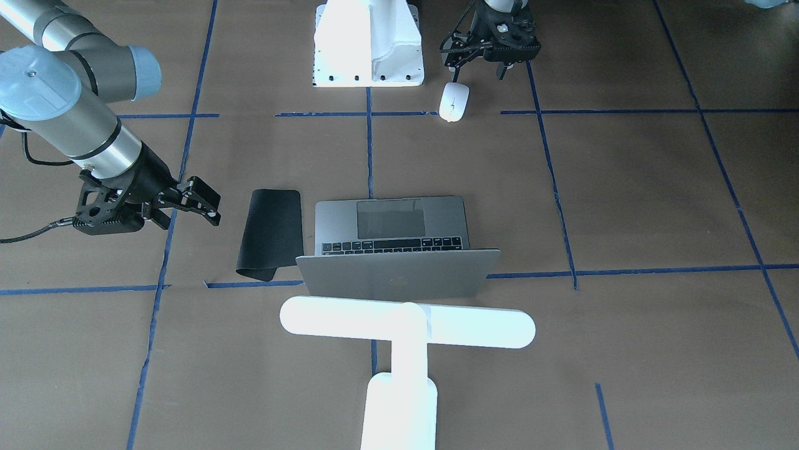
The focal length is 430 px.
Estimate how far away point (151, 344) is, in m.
0.774
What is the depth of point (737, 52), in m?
1.135
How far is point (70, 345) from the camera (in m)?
0.763
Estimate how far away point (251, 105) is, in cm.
99.3
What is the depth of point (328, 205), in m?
0.892
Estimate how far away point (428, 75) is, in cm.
104.5
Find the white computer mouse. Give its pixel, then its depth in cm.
(455, 96), 100.1 cm
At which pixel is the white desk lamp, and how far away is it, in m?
(401, 407), 0.421 m
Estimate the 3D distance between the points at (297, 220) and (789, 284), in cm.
100.9
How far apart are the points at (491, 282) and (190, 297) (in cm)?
57.1
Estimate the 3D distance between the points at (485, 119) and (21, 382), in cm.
102.5
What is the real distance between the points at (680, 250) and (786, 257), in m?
0.227
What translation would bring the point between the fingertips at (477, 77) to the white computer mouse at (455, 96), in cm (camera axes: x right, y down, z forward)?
-2.0, -1.7, 17.6
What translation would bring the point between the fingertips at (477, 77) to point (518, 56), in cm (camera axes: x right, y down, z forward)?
3.3, 2.8, -17.0
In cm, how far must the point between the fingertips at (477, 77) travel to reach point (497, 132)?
19.4
